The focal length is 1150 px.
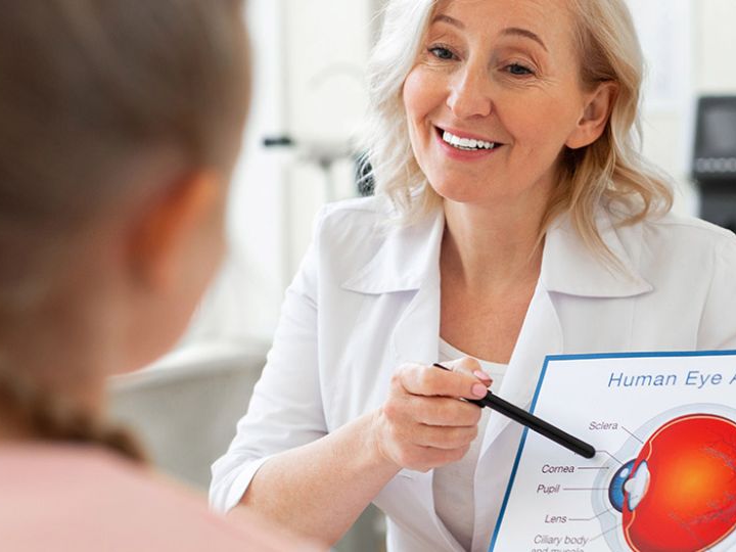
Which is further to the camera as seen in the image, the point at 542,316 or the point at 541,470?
the point at 542,316

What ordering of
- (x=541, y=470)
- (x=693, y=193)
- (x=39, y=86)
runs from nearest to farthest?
(x=39, y=86) → (x=541, y=470) → (x=693, y=193)

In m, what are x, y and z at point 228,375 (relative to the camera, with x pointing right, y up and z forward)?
(-0.38, -0.27, 3.18)

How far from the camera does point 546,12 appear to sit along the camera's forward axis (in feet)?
4.62

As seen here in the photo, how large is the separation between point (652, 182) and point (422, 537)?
1.77 ft

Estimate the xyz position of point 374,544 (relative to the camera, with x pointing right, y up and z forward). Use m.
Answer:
(0.02, -0.67, 2.89)

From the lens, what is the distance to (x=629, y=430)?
112 centimetres

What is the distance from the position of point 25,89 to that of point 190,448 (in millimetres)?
2674

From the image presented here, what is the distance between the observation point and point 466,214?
4.93 feet

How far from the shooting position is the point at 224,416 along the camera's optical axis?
10.6 feet

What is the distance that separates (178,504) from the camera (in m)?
0.55

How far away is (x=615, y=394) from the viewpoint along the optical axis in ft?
3.76

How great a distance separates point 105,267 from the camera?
0.54 metres

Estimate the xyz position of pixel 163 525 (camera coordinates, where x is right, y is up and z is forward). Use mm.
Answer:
(-96, -117, 539)

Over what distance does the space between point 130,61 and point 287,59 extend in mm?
2959

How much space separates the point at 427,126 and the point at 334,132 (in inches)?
77.1

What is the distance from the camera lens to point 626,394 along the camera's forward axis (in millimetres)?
1141

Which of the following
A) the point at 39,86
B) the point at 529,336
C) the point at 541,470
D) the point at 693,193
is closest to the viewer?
the point at 39,86

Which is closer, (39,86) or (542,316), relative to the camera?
(39,86)

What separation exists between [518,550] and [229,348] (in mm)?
2250

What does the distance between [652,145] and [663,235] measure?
1846mm

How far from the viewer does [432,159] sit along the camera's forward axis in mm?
1439

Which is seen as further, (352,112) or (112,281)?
(352,112)
